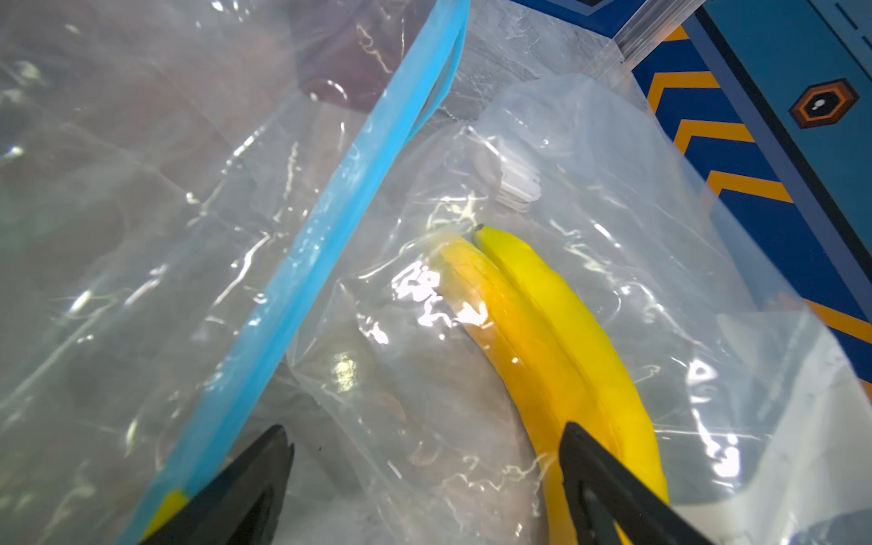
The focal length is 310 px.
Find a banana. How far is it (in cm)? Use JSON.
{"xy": [540, 337], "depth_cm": 16.1}
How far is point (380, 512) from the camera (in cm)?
12.9
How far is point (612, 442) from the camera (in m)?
0.144
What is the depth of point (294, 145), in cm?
16.9
